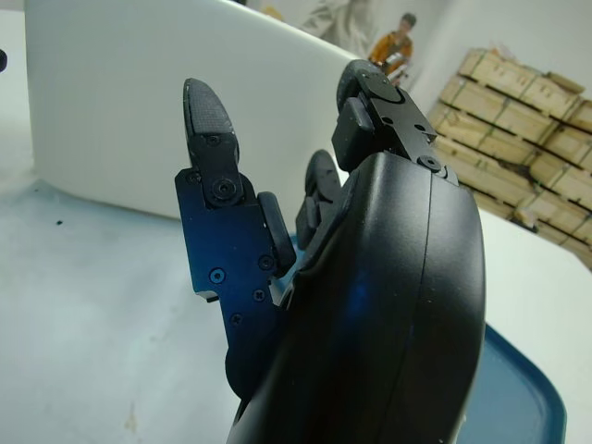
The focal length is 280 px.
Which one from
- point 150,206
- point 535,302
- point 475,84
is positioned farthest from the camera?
point 475,84

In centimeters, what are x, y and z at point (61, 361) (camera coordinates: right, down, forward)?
(-11.2, 7.2, 13.6)

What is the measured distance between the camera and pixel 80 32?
0.16m

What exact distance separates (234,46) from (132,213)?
156 millimetres

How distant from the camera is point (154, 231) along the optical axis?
0.23 m

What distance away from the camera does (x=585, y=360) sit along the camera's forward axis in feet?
0.96

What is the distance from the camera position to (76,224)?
0.677 feet

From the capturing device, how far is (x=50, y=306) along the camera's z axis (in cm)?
15.5

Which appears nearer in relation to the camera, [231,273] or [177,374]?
[231,273]

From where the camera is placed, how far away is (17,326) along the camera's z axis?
0.464 feet

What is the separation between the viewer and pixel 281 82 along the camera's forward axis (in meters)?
0.18

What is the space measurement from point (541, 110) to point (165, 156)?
402.3 cm

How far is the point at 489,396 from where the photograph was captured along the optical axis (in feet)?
0.69

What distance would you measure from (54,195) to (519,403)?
407mm

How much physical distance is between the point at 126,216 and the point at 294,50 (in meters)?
0.18

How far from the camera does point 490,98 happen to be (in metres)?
2.92

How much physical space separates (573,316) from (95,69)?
1.939 ft

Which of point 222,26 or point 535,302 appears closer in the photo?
point 222,26

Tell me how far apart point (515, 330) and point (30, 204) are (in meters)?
0.47

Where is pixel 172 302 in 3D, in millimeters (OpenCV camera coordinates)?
(-75, 56, 182)

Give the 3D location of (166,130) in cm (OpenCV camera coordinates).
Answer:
(-8.3, -6.0, 19.2)

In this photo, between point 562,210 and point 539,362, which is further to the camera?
point 562,210

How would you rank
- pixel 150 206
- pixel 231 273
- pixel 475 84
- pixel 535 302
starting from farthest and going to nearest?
pixel 475 84, pixel 535 302, pixel 150 206, pixel 231 273
